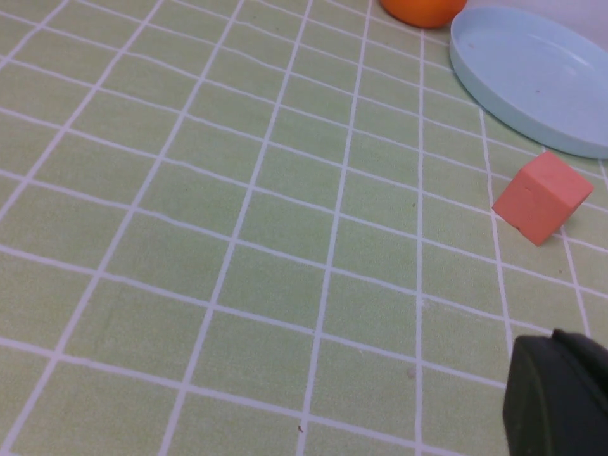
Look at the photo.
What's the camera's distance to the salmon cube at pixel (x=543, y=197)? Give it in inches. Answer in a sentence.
It's 12.1 inches away.

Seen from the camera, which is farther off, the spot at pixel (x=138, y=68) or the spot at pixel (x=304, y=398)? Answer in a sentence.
I think the spot at pixel (x=138, y=68).

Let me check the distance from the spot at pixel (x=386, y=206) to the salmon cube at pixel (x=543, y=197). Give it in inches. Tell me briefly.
Just about 3.4 inches.

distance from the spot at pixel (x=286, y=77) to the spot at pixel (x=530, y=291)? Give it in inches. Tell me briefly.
Approximately 7.6 inches.

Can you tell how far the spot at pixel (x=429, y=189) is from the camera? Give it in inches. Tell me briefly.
Around 12.9 inches.

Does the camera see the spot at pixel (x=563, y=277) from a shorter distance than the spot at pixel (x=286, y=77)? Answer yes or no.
Yes

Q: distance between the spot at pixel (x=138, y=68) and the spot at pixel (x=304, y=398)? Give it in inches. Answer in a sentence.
The distance is about 8.2 inches.

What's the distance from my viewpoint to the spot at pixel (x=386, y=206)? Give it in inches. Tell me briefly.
Around 12.1 inches.

